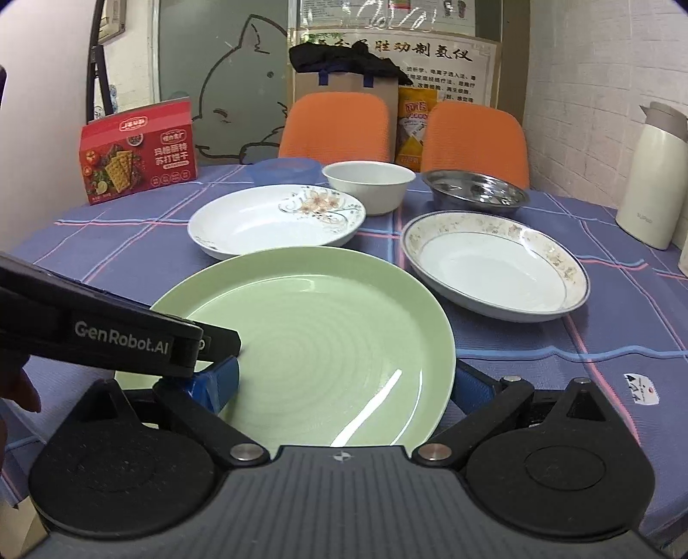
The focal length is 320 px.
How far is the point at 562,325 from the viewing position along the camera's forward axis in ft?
0.728

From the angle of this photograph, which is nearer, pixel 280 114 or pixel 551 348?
pixel 551 348

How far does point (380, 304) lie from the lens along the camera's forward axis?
7.11 inches

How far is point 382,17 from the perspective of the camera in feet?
3.517

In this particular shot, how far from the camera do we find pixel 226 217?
0.348m

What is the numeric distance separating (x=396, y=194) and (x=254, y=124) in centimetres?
143.2

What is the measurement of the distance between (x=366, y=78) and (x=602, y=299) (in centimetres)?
120.7

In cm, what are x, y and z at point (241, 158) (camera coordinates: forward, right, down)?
(160.3, -56.9, -67.3)

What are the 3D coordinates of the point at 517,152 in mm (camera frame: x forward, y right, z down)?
(907, 581, -433)

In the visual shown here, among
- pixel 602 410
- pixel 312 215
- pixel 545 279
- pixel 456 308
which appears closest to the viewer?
pixel 602 410

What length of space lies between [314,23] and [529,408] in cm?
163.4

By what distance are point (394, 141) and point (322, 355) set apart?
1.236 meters

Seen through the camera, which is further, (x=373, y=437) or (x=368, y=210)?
(x=368, y=210)

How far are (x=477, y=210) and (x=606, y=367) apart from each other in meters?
0.227

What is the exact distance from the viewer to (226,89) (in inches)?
54.79

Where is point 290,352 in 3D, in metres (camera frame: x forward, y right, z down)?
(0.161, -0.028, 0.037)

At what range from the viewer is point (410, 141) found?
49.21 inches

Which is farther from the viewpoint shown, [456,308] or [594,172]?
[594,172]

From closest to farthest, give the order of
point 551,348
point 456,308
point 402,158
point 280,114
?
point 551,348
point 456,308
point 402,158
point 280,114

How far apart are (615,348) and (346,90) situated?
1.269 metres

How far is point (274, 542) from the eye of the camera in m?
0.034

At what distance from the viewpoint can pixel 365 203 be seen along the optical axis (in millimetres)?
371

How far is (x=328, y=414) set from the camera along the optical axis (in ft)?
0.436
